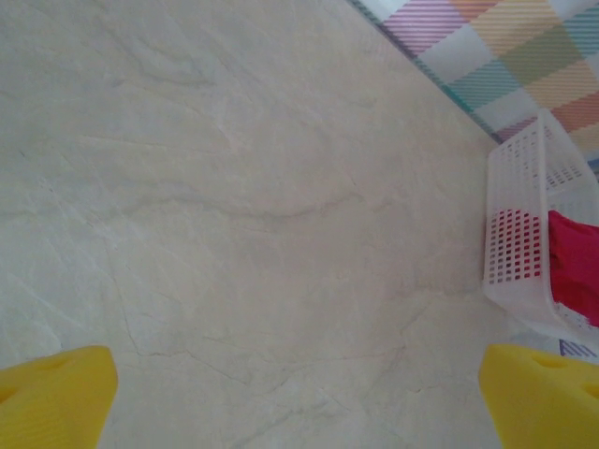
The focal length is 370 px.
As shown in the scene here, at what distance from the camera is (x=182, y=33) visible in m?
0.325

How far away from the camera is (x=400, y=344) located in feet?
1.377

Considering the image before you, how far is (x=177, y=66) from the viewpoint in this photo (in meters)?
0.315

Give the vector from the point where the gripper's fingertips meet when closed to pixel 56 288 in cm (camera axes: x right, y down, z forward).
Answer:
(-15.2, 0.5, 13.9)

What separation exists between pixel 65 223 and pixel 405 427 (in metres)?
0.387

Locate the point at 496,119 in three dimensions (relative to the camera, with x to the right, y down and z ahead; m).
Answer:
(0.389, -0.205, 0.699)

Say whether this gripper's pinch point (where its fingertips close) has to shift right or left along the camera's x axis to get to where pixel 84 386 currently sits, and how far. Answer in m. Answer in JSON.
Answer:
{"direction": "left", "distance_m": 0.048}

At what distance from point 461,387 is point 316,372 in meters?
0.254

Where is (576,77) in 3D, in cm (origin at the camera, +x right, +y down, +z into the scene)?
(45.6, -24.1, 58.9)

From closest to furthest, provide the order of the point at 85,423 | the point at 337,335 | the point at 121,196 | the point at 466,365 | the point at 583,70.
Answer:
the point at 85,423 < the point at 121,196 < the point at 337,335 < the point at 466,365 < the point at 583,70

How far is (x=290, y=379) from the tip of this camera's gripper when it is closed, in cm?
25.1

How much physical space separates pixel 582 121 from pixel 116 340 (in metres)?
0.826

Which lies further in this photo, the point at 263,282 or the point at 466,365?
the point at 466,365

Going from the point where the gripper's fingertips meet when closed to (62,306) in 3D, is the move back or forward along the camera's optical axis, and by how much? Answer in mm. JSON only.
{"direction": "forward", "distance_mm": 139}

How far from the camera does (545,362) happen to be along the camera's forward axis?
0.258 ft

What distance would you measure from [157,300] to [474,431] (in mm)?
448

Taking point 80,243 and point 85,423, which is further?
point 80,243

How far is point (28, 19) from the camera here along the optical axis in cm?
25.2

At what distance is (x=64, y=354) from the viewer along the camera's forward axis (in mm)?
84

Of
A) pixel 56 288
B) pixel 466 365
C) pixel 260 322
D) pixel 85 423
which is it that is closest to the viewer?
pixel 85 423

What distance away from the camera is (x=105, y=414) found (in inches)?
3.57

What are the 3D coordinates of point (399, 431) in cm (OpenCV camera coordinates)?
(11.3, 22.2, 39.2)

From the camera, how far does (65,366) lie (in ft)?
0.253

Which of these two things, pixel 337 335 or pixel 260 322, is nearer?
pixel 260 322

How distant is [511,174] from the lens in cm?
58.2

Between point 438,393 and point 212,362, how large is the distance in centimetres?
30.6

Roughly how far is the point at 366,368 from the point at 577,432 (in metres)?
0.338
